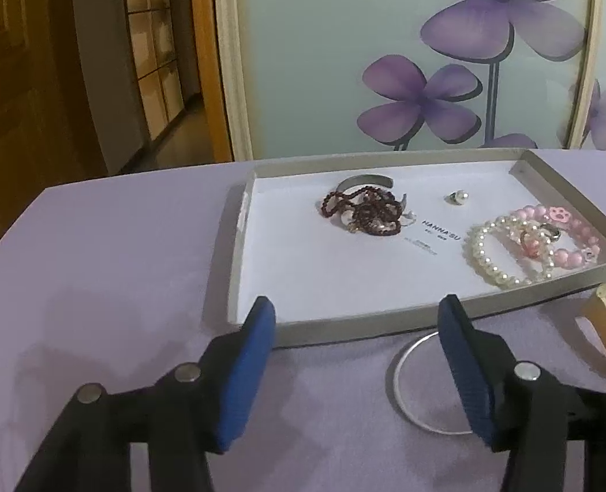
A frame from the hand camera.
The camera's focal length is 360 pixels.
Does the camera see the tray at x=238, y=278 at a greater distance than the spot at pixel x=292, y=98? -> No.
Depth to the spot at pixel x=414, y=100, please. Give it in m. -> 0.67 m from the camera.
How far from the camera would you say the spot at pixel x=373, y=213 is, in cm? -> Somewhere near 28 cm.
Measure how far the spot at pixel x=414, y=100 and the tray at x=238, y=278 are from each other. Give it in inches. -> I get 24 in.
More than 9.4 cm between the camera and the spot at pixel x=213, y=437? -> No.
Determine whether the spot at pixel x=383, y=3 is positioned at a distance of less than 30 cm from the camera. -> No.
